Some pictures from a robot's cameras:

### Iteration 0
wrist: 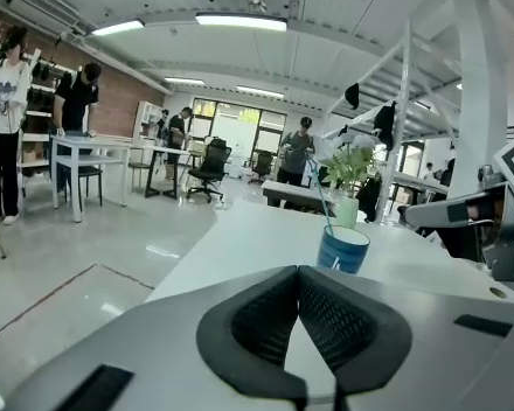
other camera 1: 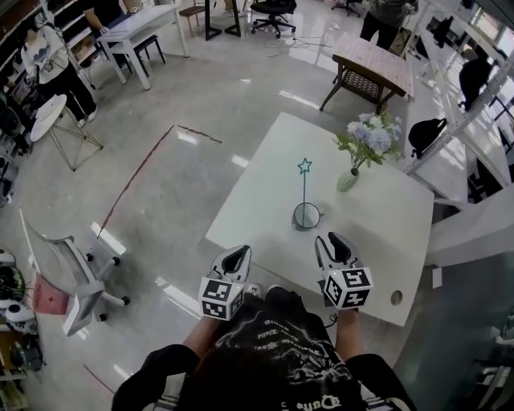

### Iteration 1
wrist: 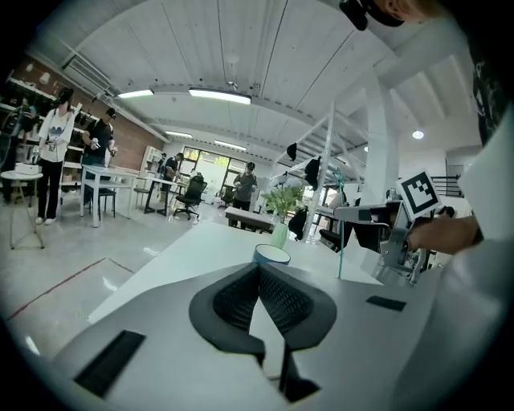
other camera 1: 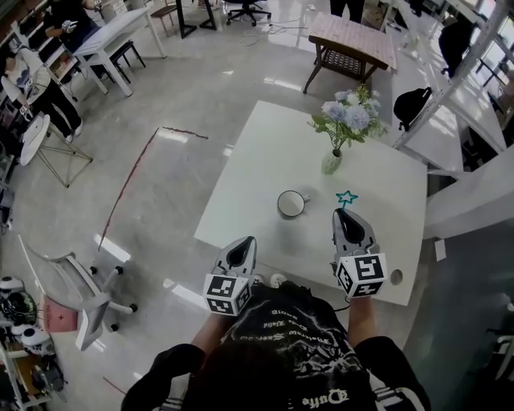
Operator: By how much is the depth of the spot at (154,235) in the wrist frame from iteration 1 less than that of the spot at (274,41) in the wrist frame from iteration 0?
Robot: 0.86m
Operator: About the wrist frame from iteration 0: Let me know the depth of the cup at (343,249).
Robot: 0.25m
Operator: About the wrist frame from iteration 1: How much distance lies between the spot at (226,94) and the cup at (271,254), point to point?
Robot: 2.77m
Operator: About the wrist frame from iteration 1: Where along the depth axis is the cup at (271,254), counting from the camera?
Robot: 0.27m
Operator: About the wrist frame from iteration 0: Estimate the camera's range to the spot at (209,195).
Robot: 3.41m
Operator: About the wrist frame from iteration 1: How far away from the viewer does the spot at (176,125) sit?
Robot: 3.92m
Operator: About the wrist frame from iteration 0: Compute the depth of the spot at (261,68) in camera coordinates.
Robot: 3.73m
